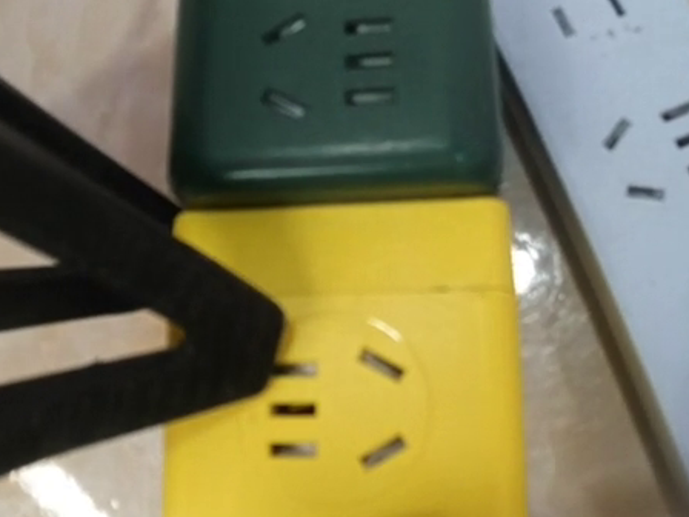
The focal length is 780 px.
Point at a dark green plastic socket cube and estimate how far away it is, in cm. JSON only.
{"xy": [339, 79], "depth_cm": 12.4}
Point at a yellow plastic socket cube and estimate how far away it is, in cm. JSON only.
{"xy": [380, 450], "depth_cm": 11.8}
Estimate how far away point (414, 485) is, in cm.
11.6
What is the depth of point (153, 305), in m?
0.107
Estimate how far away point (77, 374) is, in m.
0.108
